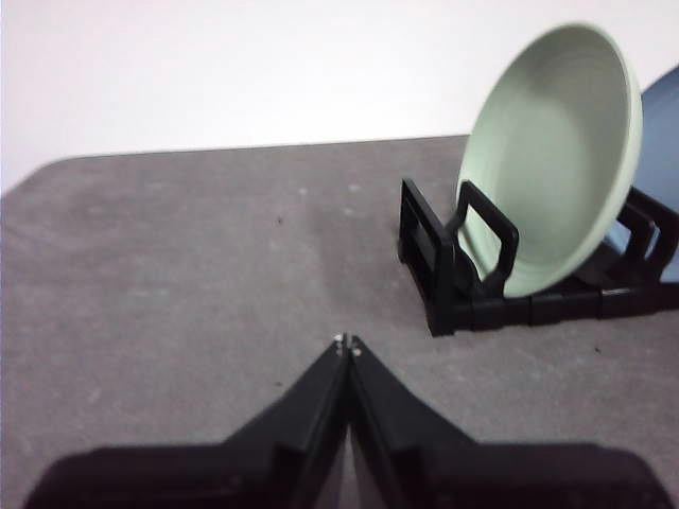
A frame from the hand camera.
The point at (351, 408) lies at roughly 11 cm from the camera.
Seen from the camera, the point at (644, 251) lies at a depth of 35 cm.
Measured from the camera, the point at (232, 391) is 31 cm away.
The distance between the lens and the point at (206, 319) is 37 cm.
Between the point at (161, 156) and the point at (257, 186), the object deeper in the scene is the point at (161, 156).
